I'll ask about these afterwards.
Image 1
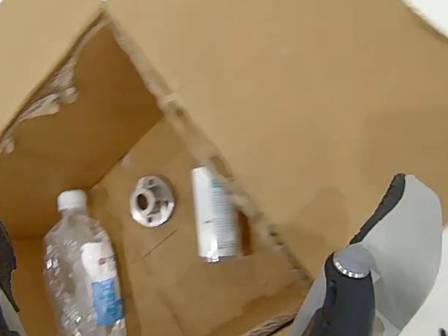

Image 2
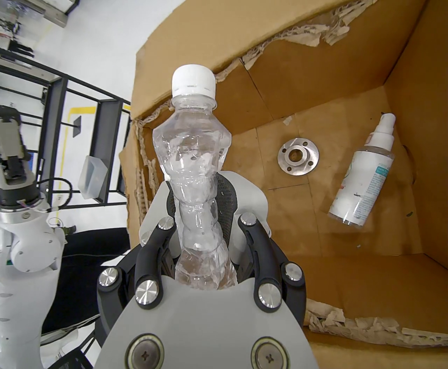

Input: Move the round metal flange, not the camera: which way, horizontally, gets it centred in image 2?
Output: Left
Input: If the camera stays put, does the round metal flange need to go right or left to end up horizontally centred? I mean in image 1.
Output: Right
